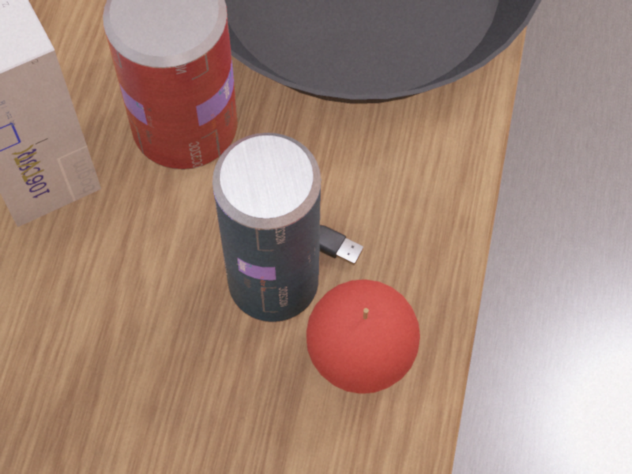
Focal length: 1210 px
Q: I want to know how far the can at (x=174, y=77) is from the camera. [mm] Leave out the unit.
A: 645
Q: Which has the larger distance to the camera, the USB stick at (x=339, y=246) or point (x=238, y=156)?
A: USB stick at (x=339, y=246)
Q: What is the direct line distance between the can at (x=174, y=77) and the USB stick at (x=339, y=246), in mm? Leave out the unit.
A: 143
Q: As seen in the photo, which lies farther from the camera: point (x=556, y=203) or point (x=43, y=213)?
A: point (x=556, y=203)
